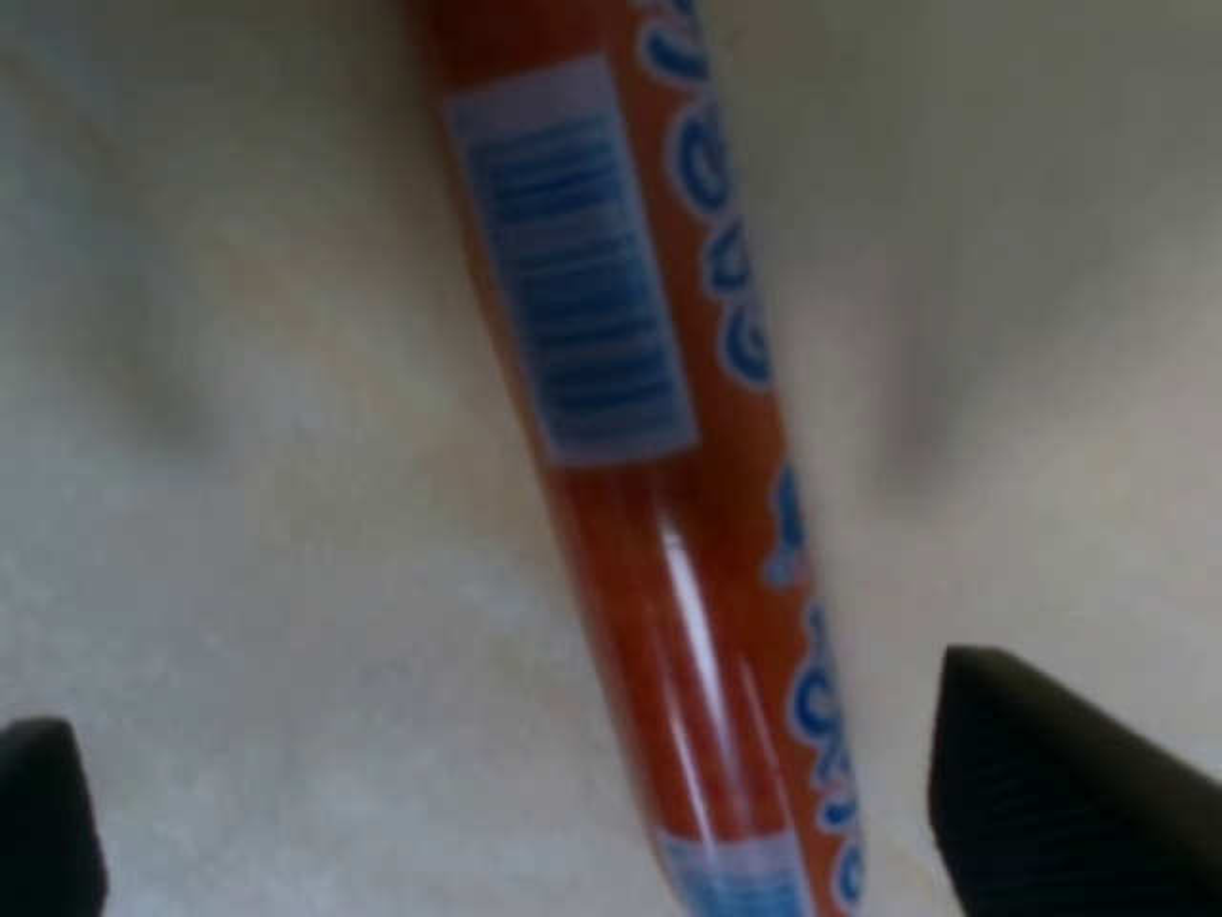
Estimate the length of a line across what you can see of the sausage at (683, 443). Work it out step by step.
Real size ≈ 2.7 cm
Edges: (540, 480), (779, 420)
Size in the image = √((779 − 540)² + (480 − 420)²) = 246 px
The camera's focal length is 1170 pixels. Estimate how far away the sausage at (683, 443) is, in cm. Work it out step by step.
Distance from the camera = focal length × real size ÷ size in the image = 1170 × 2.7 ÷ 246 = 12.8 cm
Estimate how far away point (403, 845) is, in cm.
17.1
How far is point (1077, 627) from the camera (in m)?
0.154
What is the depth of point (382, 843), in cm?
17.1
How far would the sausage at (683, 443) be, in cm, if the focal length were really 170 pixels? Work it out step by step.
Distance from the camera = focal length × real size ÷ size in the image = 170 × 2.7 ÷ 246 = 1.9 cm
